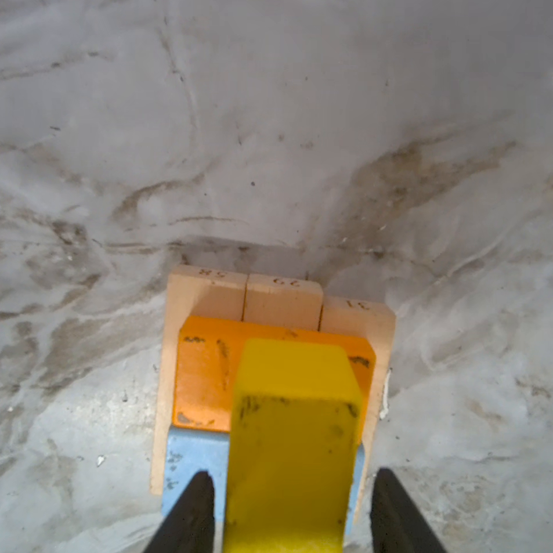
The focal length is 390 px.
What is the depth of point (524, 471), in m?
0.159
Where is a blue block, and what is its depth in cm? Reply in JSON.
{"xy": [195, 449], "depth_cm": 11.7}
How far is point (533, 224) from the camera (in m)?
0.138
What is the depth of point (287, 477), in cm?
8.6
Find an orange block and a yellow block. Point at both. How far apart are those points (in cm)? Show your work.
Orange block: pixel (211, 340), depth ≈ 11.2 cm
Yellow block: pixel (296, 391), depth ≈ 8.5 cm
Offset in the image plane ≈ 2.5 cm
Depth offset = 11.2 - 8.5 = 2.7 cm
Distance = √(offset in the image plane² + depth offset²) = √(2.5² + 2.7²) = 3.7 cm
